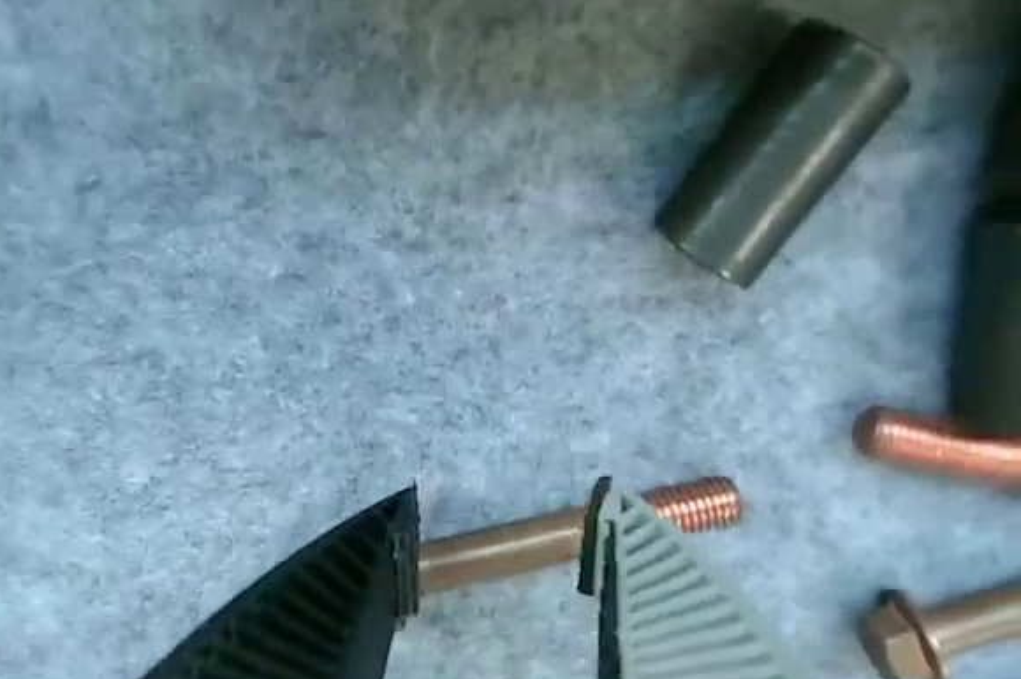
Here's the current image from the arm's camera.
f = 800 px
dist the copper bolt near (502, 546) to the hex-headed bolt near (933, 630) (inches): 3.2
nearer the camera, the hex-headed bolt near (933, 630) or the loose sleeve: loose sleeve
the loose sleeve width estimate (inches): 0.7
